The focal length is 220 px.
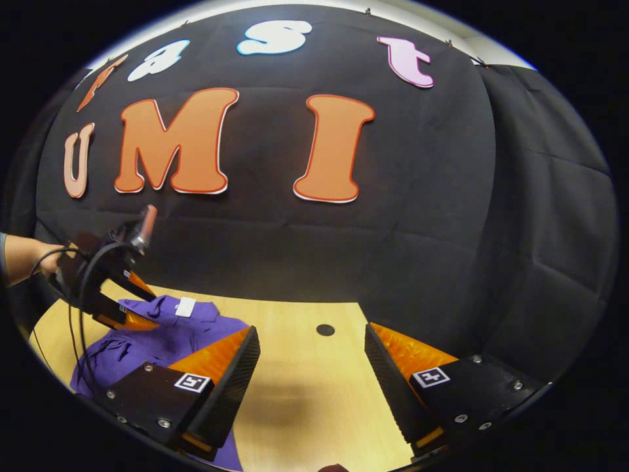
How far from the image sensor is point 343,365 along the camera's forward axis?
1.360 ft

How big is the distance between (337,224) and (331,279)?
20.6 centimetres

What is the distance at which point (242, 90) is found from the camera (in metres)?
0.342

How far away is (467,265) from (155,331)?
1.023m

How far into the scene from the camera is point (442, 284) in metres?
0.653

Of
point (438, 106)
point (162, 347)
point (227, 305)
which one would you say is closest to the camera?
point (162, 347)

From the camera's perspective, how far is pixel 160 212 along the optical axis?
442 millimetres

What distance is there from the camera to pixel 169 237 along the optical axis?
486mm

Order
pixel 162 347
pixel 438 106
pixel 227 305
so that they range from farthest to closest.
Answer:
pixel 227 305 → pixel 438 106 → pixel 162 347

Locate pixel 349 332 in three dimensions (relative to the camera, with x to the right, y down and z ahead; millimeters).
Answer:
(104, 316, 544)

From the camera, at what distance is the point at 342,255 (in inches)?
22.98

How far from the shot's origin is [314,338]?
1.669ft

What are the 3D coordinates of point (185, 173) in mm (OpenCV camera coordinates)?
(-301, -169, 405)

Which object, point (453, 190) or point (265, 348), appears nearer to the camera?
point (265, 348)

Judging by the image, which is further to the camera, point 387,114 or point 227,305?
point 227,305

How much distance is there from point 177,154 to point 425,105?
2.115 feet

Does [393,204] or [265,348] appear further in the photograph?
[393,204]

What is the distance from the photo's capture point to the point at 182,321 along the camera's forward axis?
462mm

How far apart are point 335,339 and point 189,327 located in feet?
1.328

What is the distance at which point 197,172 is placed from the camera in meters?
0.410

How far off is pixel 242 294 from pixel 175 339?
284mm

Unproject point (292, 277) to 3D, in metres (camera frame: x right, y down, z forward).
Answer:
(-0.064, 0.140, 0.607)

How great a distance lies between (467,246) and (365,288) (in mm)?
409
